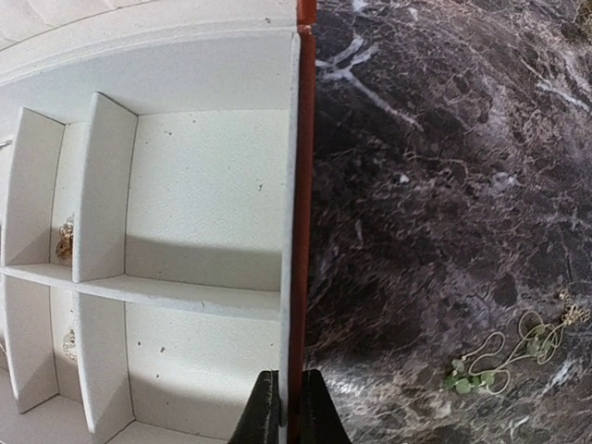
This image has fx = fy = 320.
[request] What's the camera depth reading for the spot at pixel (x=498, y=242)?
[reply] 13.2 cm.
[request] how far is it the spot at pixel (x=104, y=102) to the spot at pixel (x=382, y=239)
[reply] 13.5 cm.
[request] the depth at the spot at pixel (x=557, y=160)?
[reply] 13.0 cm.
[request] If you stretched a string from the spot at pixel (x=339, y=169) straight to the spot at pixel (x=229, y=87), how long would it be?
[reply] 5.9 cm.
